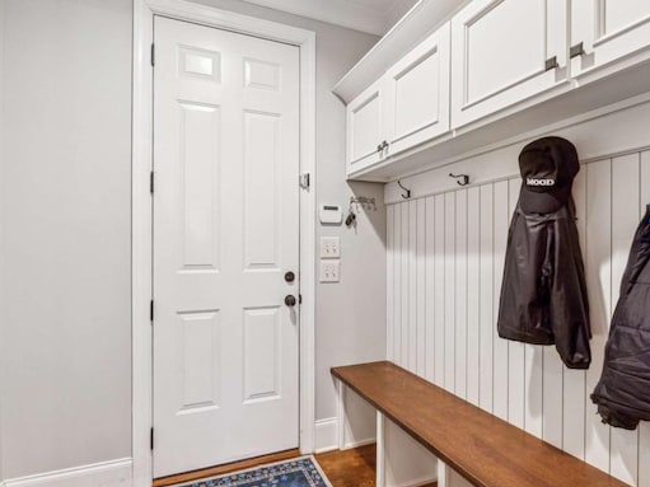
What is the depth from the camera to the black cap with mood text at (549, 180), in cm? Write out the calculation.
Opposite edges: (547, 136), (547, 214)
Actual size across the view ~ 26.6 cm
Apparent size = 214 - 136 = 78 px
Focal length ~ 360 px
Depth = focal length * actual size / apparent size = 360 * 26.6 / 78 = 122.8 cm
